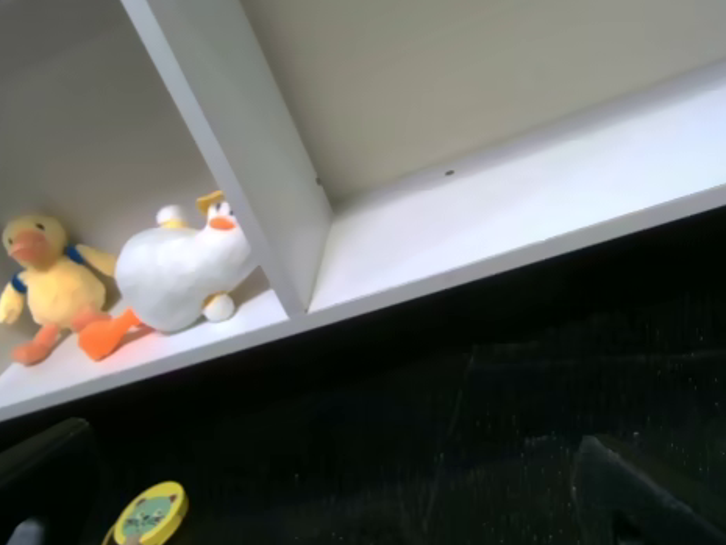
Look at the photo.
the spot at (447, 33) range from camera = 0.427 m.
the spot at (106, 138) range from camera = 0.440 m.
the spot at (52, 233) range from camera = 0.451 m.
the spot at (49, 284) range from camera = 0.444 m.
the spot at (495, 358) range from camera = 0.364 m.
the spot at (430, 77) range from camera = 0.444 m.
